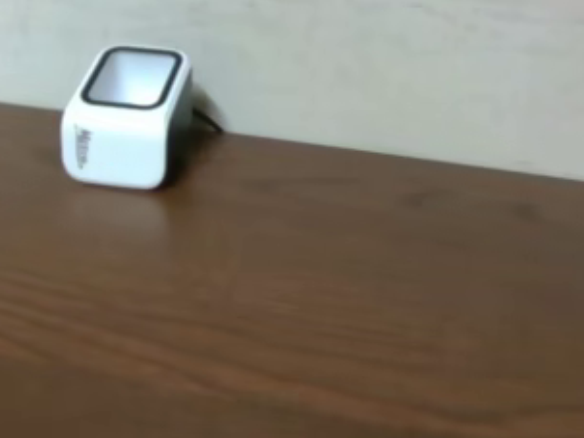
**Report the depth value at the surface at x=0, y=332. Roughly is fine.**
About 36 cm

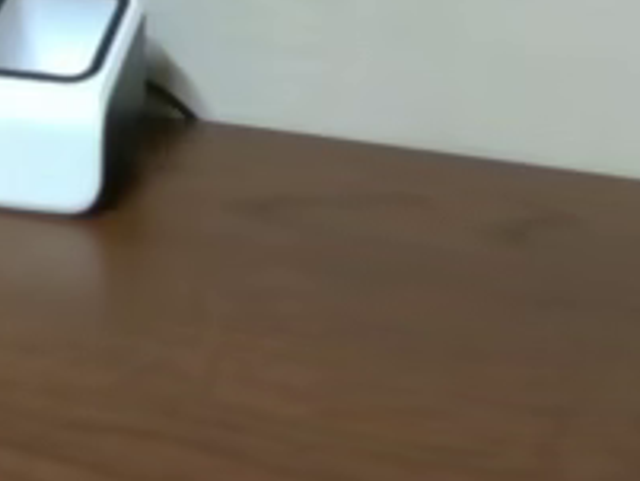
**Report the depth value at the surface at x=52, y=364. Roughly is fine.**
About 41 cm

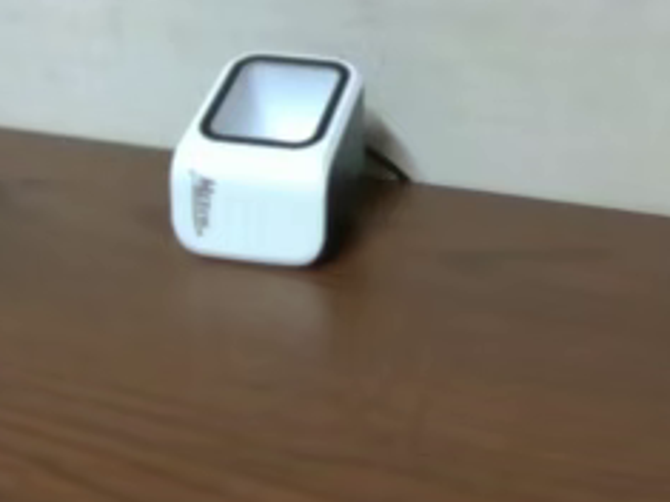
**Report the depth value at the surface at x=617, y=309. Roughly is fine.**
About 48 cm

